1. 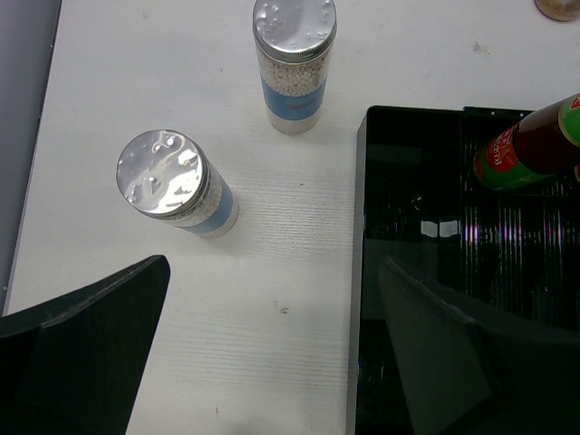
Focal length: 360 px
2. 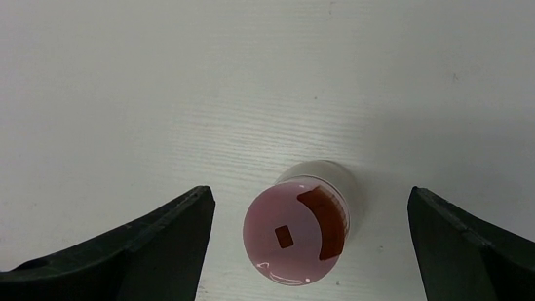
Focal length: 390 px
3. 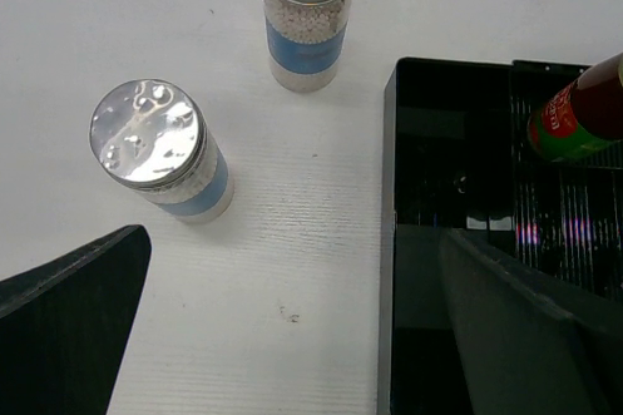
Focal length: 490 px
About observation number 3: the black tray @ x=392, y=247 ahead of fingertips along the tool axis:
10.0 centimeters
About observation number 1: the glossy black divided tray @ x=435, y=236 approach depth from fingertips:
13.8 centimeters
